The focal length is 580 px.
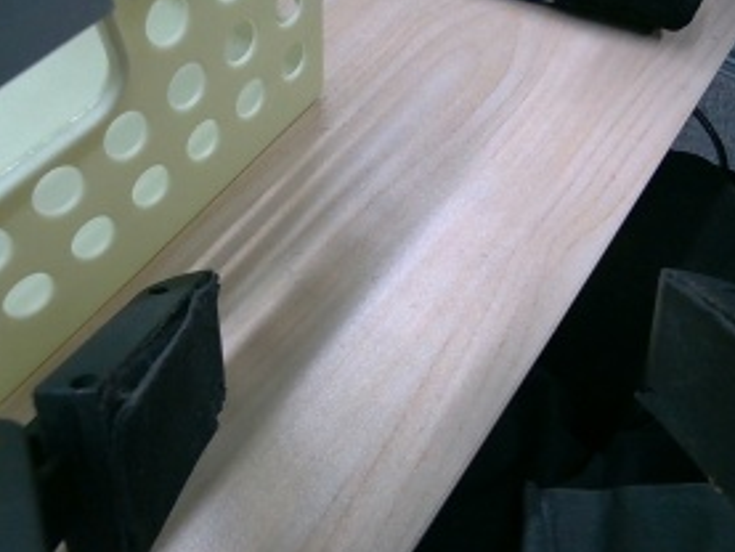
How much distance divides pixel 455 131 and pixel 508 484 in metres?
0.123

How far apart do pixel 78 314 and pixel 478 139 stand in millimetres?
105

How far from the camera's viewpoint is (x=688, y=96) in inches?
6.39

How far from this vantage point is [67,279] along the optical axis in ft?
0.374

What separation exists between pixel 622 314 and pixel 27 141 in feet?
0.802

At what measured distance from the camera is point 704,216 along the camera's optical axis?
10.49 inches

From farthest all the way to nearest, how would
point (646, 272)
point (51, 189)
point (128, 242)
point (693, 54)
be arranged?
point (646, 272) > point (693, 54) > point (128, 242) > point (51, 189)

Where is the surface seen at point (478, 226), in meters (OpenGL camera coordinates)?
(0.028, 0.012, -0.140)

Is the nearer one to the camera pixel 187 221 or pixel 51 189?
pixel 51 189

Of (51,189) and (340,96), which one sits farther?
(340,96)

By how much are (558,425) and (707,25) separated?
0.158m

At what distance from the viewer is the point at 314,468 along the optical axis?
0.114 metres

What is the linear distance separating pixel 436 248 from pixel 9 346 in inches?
3.55

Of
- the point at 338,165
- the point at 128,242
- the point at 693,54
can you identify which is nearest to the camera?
the point at 128,242

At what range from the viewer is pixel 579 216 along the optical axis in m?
0.142

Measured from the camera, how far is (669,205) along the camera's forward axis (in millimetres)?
272

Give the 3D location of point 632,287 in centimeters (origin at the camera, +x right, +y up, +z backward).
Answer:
(12.6, -0.6, -26.7)

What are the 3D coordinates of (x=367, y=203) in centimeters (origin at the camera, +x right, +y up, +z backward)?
(0.0, 1.8, -14.3)

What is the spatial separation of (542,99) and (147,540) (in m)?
0.144

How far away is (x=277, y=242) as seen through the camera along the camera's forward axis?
137 millimetres

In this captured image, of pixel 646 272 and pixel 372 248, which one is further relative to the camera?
pixel 646 272

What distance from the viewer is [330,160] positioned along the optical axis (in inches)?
5.87

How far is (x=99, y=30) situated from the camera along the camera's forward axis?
86mm
